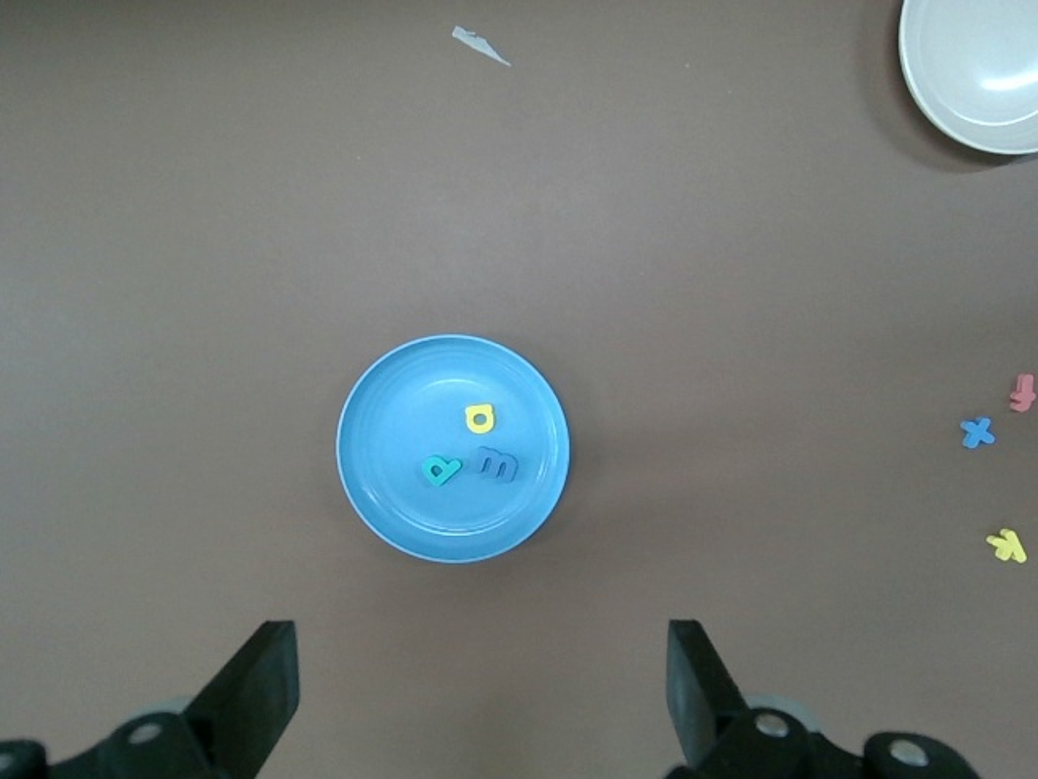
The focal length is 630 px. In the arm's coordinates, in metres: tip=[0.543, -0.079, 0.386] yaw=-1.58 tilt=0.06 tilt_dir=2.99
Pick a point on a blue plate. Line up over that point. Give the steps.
Blue plate: pixel (451, 477)
Spot straight below the gripper: (516, 402)
Gap right in the picture ≈ -0.058 m
Gap up in the picture ≈ -0.067 m
Picture right, in the arm's axes = (cos(yaw), sin(yaw)) = (cos(-1.58), sin(-1.58)) = (-0.009, -1.000)
Picture up, in the arm's axes = (-sin(yaw), cos(yaw)) = (1.000, -0.009)
Move = gap right · picture right + gap up · picture up = -0.058 · (-0.009, -1.000) + (-0.067) · (1.000, -0.009) = (-0.066, 0.059) m
Target = tip + move = (0.543, -0.079) + (-0.066, 0.059) = (0.477, -0.020) m
Distance to move = √((-0.066)² + 0.059²) = 0.089 m
Lined up already (within 0.02 m)? 0.089 ≥ 0.02, so no
